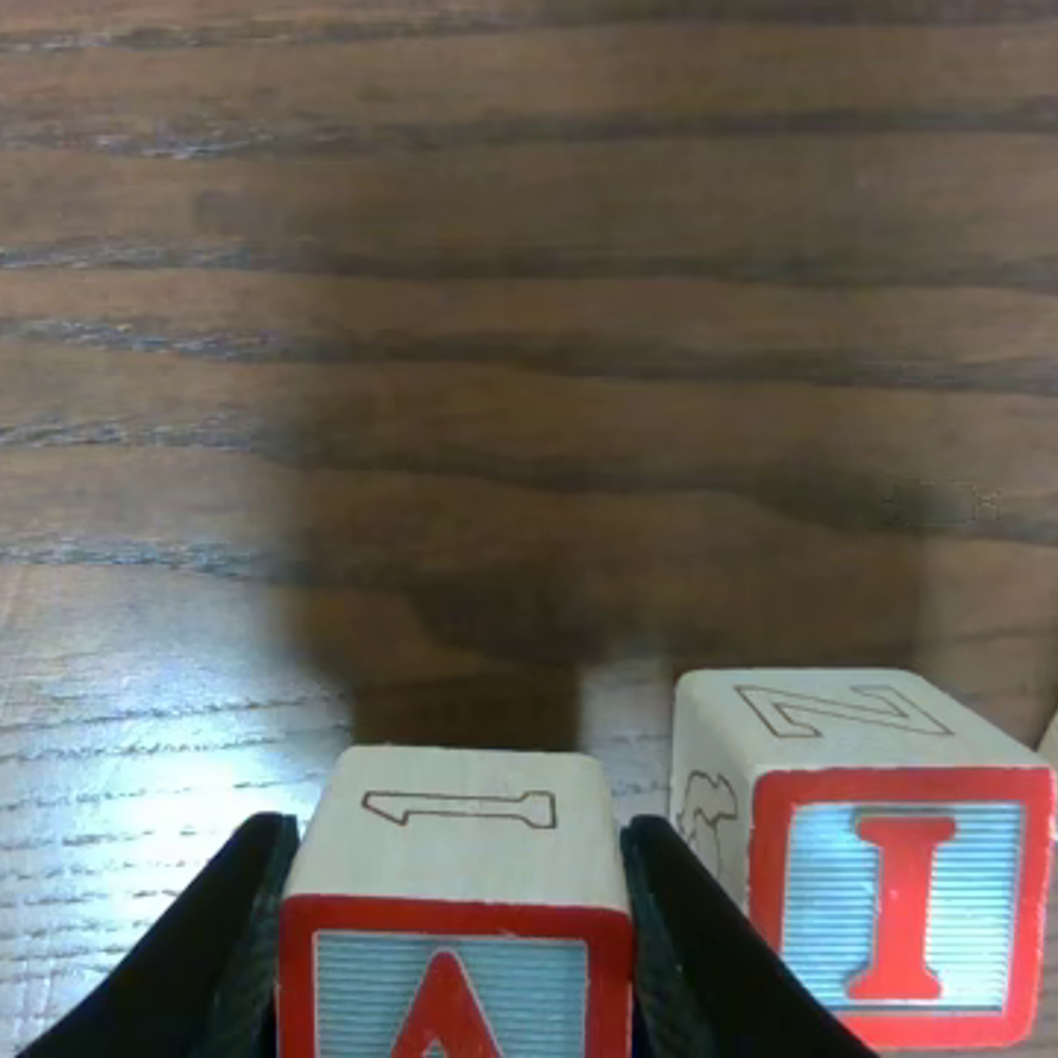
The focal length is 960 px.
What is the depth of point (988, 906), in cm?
9.1
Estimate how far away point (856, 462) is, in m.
0.115
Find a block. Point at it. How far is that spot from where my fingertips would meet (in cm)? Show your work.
Where the fingertips would meet: at (436, 869), depth ≈ 9.5 cm
Block: at (454, 897), depth ≈ 7.7 cm
Ahead = object depth - fingertip depth = 7.7 - 9.5 = -1.8 cm
Right of the fingertips ≈ 0.2 cm
Down from the fingertips ≈ -0.4 cm
Straight-line distance = √(ahead² + right² + down²) = √((-1.8)² + 0.2² + (-0.4)²) = 1.9 cm
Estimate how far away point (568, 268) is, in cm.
11.1
